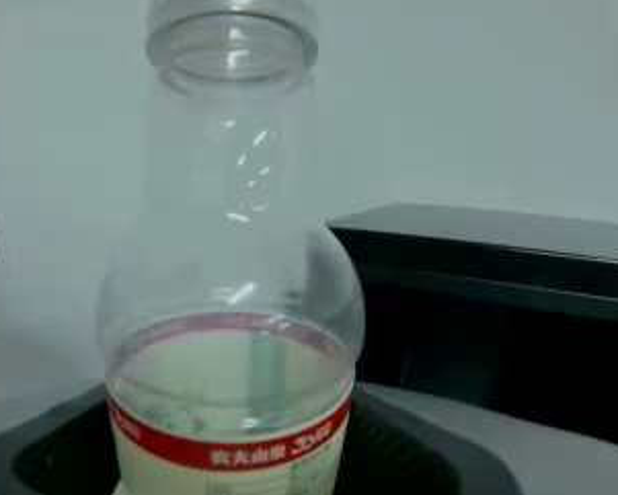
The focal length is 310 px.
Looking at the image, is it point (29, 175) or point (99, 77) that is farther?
point (99, 77)

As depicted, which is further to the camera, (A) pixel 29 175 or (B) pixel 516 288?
(A) pixel 29 175

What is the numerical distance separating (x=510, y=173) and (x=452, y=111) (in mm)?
128

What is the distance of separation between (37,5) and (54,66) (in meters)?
0.094

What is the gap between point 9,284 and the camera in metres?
0.270

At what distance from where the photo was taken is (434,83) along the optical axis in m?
0.464

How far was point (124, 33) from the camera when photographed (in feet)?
1.198

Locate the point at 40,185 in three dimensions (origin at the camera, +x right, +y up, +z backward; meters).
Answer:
(-0.340, 0.080, -0.296)

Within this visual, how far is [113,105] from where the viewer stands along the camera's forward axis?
376 millimetres

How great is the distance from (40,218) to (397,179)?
0.549 m

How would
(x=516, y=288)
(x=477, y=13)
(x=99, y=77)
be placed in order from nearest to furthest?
(x=516, y=288) → (x=99, y=77) → (x=477, y=13)

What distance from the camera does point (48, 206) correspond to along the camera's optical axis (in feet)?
1.015

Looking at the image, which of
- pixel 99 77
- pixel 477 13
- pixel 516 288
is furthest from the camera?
pixel 477 13

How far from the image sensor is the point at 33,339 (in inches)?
11.93

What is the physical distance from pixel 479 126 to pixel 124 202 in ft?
1.857

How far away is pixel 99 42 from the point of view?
0.333 m

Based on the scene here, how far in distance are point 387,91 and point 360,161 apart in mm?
127

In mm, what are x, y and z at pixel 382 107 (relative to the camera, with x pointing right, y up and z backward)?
(132, 234, -507)

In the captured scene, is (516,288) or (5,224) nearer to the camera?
(516,288)

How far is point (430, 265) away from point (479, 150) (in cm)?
36.7

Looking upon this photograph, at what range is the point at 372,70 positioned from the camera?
49.8cm

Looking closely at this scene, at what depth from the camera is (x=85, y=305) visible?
0.372 metres

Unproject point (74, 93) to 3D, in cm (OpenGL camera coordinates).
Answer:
(-31.2, 21.8, -31.7)
